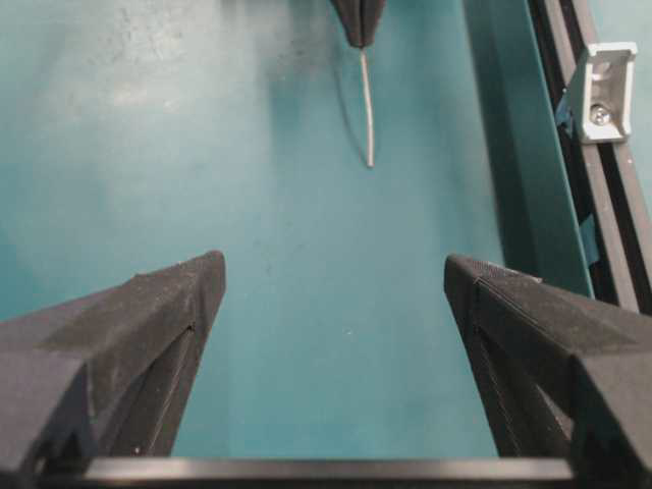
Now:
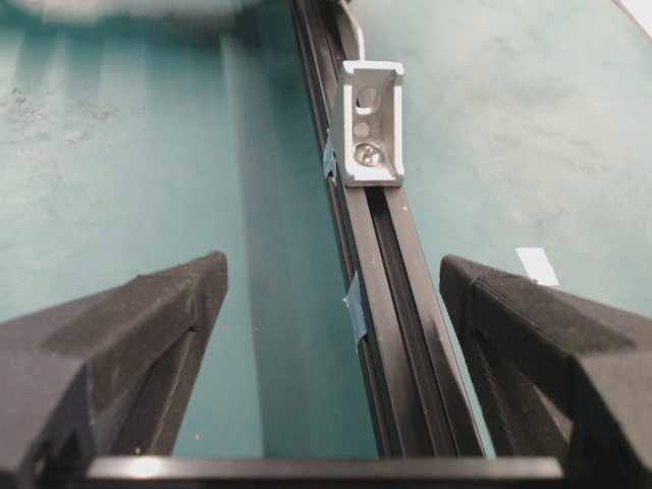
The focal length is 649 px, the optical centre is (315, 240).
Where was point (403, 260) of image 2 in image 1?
[629, 207]
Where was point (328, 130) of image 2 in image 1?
[564, 90]
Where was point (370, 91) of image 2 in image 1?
[605, 64]
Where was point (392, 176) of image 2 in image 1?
[620, 134]
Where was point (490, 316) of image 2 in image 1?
on the gripper
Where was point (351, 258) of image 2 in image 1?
[585, 201]
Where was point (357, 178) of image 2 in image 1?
[592, 137]
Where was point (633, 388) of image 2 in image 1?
on the gripper
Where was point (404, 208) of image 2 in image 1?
[629, 161]
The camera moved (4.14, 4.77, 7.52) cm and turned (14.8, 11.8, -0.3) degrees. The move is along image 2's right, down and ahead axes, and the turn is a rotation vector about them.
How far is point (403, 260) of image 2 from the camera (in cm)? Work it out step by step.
In image 1: (629, 207)
Lens distortion: small
Corrected for the turn = (629, 207) rotated by (-14.8, -11.8, 0.3) degrees = (481, 375)
Parallax in y = 375 − 260 = 115 px
Pixels from centre = 375 − 240 = 135 px
Depth = (focal length × move down − pixels from centre × move ahead) ÷ parallax = (649 × 4.77 − 135 × 7.52) ÷ 115 = (3095.73 − 1015.2) ÷ 115 = 2080.53 ÷ 115 = 18.1 cm
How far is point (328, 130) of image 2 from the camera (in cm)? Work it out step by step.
In image 1: (564, 90)
Lens distortion: small
Corrected for the turn = (564, 90) rotated by (-14.8, -11.8, 0.3) degrees = (416, 265)
Parallax in y = 265 − 130 = 135 px
Pixels from centre = 265 − 240 = 25 px
Depth = (focal length × move down − pixels from centre × move ahead) ÷ parallax = (649 × 4.77 − 25 × 7.52) ÷ 135 = (3095.73 − 188) ÷ 135 = 2907.73 ÷ 135 = 21.5 cm
